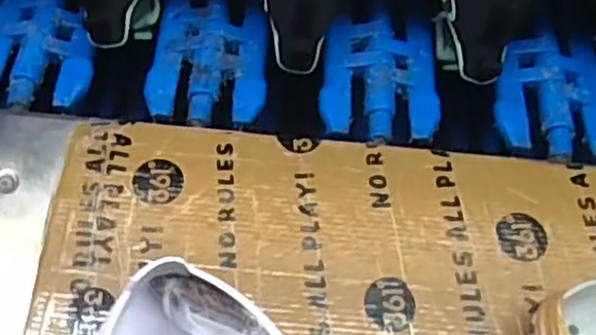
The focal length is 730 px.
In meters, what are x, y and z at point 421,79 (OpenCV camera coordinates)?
(0.100, -0.071, 0.589)

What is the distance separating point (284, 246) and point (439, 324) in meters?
0.11

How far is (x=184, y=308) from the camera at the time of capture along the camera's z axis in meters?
0.28

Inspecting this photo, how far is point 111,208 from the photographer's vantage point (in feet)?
1.56

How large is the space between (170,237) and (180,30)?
204mm

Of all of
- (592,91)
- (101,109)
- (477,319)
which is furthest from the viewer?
(101,109)

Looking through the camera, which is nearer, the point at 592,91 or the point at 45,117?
the point at 45,117

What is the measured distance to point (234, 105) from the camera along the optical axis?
569 mm

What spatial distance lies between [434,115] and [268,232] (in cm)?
18.1

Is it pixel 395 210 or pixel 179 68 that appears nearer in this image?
pixel 395 210

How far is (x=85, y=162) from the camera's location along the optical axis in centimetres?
48.7

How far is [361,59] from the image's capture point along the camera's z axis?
0.59 m

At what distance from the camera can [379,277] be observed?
46.7 centimetres

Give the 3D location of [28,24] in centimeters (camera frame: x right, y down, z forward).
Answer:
(-22.0, -11.7, 57.8)

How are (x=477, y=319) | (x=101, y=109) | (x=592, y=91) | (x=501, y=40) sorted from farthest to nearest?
(x=101, y=109) > (x=592, y=91) > (x=501, y=40) > (x=477, y=319)

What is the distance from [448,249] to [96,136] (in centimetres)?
24.9

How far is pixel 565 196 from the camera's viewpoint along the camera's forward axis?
50.6 cm

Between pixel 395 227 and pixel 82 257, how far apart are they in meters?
0.20

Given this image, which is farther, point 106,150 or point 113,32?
point 113,32

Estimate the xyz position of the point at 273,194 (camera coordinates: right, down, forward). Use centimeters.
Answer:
(-1.6, 1.8, 48.9)

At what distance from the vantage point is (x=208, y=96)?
0.56 meters

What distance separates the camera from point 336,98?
57.7 cm

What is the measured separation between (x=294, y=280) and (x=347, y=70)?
0.661ft
